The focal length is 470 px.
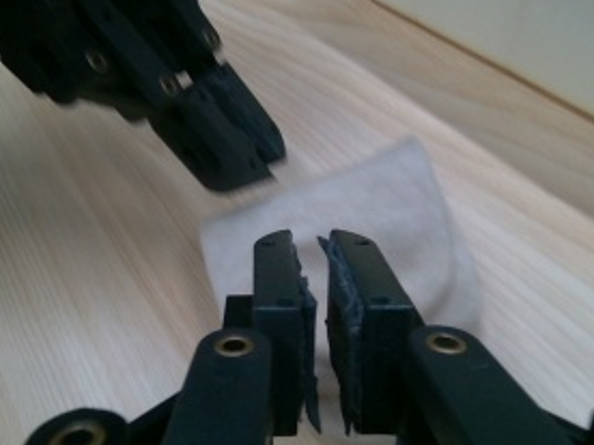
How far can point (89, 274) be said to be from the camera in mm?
193

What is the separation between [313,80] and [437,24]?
67 mm

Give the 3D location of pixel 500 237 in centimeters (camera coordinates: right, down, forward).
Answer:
(7.6, 0.6, 18.1)

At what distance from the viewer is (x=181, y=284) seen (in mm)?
185

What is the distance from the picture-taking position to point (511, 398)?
0.160 feet

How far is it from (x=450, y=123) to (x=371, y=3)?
0.102 m

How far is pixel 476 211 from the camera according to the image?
188mm

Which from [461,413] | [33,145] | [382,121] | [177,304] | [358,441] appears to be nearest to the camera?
[461,413]

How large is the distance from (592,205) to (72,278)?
0.690 ft

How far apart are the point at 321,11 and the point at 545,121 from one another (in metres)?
0.137

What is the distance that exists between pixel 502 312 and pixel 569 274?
0.029 metres

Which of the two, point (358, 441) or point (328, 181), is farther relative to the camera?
point (328, 181)

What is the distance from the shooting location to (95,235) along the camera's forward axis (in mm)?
204

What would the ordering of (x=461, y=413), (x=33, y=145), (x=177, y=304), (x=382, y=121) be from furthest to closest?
1. (x=33, y=145)
2. (x=382, y=121)
3. (x=177, y=304)
4. (x=461, y=413)

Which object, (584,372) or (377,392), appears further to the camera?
(584,372)

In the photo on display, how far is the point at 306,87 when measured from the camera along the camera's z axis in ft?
0.785

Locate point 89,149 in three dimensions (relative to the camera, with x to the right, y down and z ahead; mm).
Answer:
(-107, -38, 235)

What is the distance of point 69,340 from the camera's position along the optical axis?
0.581ft

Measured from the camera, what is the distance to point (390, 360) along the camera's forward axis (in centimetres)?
6.5

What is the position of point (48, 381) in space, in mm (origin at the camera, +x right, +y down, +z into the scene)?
(-94, 60, 169)

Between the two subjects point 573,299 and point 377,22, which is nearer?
point 573,299

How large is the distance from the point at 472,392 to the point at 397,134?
0.579ft

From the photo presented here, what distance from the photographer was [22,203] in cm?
22.0
